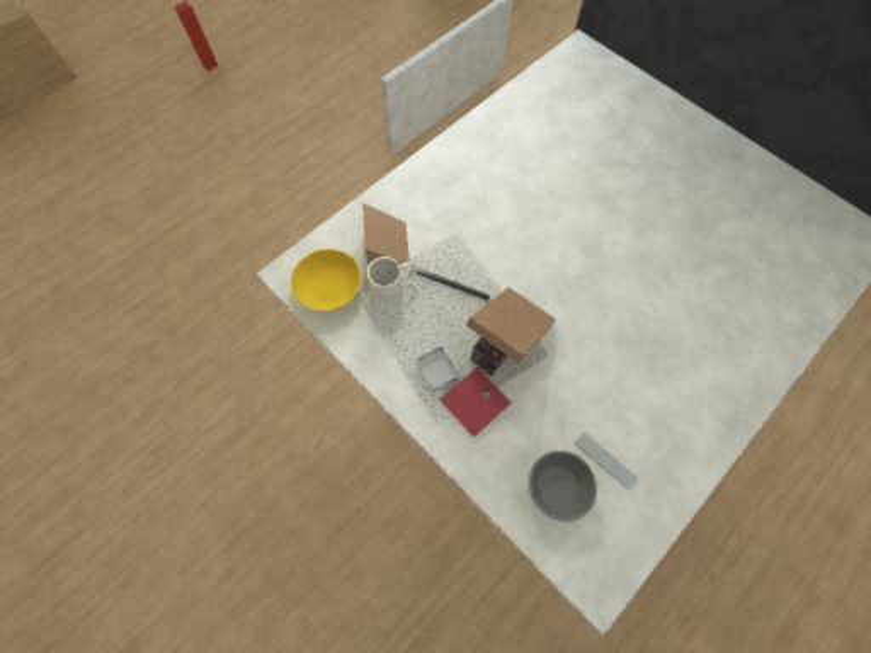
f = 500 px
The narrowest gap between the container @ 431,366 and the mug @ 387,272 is 13.5 centimetres.
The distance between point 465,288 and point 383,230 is 21.4 centimetres.
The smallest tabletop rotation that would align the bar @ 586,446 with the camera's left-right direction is 43°.
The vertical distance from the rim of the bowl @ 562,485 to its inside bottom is 3.7 centimetres.
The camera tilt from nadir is 23°.
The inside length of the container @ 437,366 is 6.7 centimetres.
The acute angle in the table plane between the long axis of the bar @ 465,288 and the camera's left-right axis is 23°.
